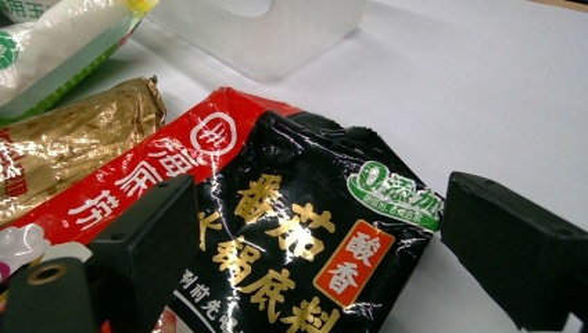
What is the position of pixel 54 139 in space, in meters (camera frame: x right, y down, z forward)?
(-0.130, -0.015, 0.162)

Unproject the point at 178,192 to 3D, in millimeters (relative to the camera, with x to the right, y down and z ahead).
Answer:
(-31, 7, 81)

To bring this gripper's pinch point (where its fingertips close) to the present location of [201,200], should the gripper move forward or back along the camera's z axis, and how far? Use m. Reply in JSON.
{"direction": "forward", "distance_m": 0.026}

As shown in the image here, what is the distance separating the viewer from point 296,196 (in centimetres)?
13.1

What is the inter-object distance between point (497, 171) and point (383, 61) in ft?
0.401

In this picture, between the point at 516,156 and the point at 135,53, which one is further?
the point at 135,53

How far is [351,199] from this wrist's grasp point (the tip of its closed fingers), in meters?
0.021

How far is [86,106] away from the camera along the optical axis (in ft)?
0.586

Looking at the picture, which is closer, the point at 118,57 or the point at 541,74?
the point at 541,74

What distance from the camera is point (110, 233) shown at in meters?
0.063

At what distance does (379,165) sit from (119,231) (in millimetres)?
100

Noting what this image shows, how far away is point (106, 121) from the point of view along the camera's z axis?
0.562 ft

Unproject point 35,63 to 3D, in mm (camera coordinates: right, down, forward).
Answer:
(-162, -65, 188)

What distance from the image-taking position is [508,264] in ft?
0.235

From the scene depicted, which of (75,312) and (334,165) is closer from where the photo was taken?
(75,312)

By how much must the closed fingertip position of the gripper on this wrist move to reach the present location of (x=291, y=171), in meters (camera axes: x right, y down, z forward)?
(-0.010, -0.004, 0.025)

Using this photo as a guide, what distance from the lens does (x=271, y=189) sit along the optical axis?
0.446 feet

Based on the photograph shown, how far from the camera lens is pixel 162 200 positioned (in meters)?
0.076

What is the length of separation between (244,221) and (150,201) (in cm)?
5.9

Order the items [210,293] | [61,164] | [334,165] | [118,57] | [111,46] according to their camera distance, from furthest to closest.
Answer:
1. [118,57]
2. [111,46]
3. [61,164]
4. [334,165]
5. [210,293]

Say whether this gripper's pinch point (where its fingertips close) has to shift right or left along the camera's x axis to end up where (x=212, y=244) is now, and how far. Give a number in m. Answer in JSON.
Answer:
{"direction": "left", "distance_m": 0.042}

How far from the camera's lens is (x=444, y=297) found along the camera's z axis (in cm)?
13.2

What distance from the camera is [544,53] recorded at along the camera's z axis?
0.242m

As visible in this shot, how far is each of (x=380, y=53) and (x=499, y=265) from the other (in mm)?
216

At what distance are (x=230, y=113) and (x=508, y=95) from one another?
0.638ft

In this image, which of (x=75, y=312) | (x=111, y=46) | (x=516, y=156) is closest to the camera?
(x=75, y=312)

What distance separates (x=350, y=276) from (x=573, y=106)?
209 mm
